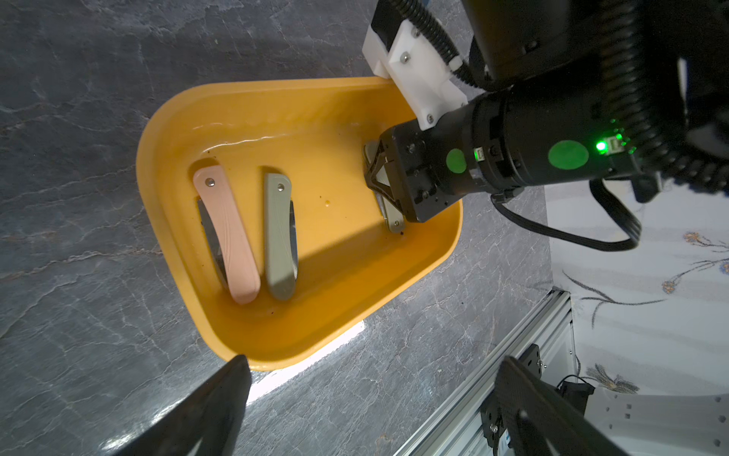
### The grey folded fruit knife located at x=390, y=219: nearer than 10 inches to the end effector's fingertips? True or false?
True.

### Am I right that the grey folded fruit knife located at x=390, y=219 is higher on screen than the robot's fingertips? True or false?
True.

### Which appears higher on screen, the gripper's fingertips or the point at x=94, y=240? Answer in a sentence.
In the picture, the point at x=94, y=240 appears higher than the gripper's fingertips.

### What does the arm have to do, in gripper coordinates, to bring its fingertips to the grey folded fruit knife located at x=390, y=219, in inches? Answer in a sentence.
Move the gripper 1.0 inches right, 1.4 inches down and 7.8 inches forward.

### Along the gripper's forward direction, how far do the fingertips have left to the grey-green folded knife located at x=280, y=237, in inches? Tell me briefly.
4.9 inches ahead.

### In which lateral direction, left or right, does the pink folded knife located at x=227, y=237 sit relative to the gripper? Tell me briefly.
The pink folded knife located at x=227, y=237? left.

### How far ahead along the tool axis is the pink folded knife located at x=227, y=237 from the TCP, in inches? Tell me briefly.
Roughly 4.1 inches ahead of the tips.

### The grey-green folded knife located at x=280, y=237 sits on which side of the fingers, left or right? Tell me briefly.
Left, that's it.

